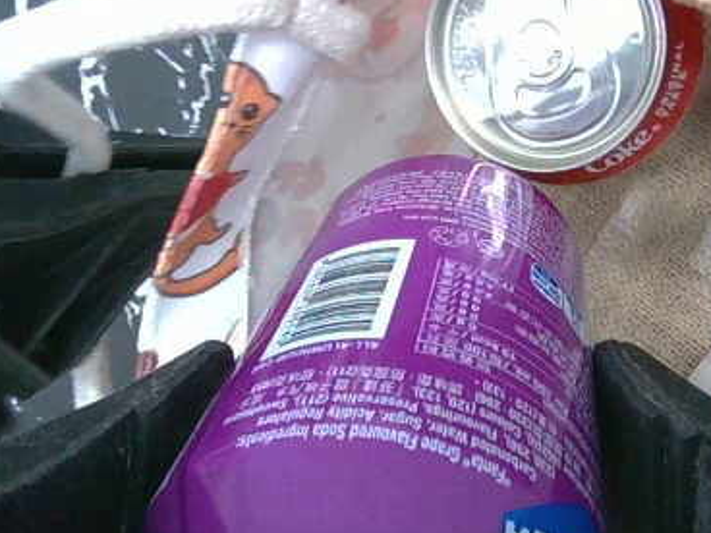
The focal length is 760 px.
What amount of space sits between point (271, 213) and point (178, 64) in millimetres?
186

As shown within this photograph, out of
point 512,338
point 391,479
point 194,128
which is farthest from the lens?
point 194,128

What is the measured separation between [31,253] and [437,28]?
0.116 metres

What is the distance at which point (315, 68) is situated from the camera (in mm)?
165

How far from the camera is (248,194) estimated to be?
0.618 feet

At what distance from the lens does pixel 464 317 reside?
4.35 inches

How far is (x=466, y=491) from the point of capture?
0.281 feet

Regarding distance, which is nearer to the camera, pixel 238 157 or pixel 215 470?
pixel 215 470

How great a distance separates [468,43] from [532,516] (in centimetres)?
11.3

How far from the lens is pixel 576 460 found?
100 mm

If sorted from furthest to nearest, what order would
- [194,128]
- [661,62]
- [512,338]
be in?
[194,128]
[661,62]
[512,338]

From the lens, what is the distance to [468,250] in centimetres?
12.7

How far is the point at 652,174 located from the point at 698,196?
0.018m

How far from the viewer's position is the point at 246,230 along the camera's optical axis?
0.643 feet

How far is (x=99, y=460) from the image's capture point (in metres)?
0.092

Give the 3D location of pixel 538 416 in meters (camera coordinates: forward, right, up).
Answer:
(0.100, 0.024, -0.020)

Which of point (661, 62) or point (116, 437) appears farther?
point (661, 62)

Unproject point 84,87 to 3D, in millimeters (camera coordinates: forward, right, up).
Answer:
(391, -132, 88)

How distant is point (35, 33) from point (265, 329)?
0.064 metres

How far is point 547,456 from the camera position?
3.75 inches

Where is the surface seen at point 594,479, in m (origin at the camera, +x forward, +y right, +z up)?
(0.102, 0.033, -0.030)

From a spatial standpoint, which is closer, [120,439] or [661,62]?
[120,439]

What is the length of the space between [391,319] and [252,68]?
0.067m
